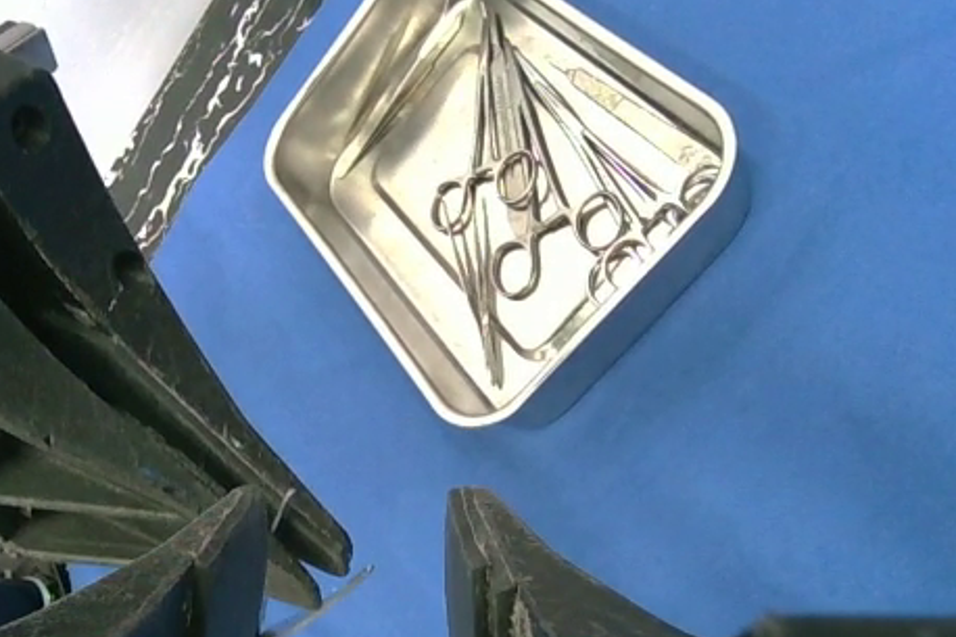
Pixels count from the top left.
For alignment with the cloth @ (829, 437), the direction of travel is right.
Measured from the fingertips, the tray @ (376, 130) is 0.358 metres away.
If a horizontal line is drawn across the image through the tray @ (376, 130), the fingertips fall below it.
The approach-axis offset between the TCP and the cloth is 0.091 metres.
